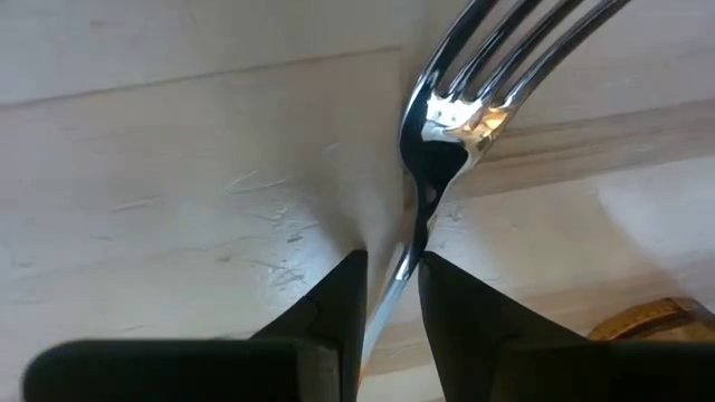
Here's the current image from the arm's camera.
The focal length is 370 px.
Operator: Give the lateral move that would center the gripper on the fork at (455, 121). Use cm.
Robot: right 1.1
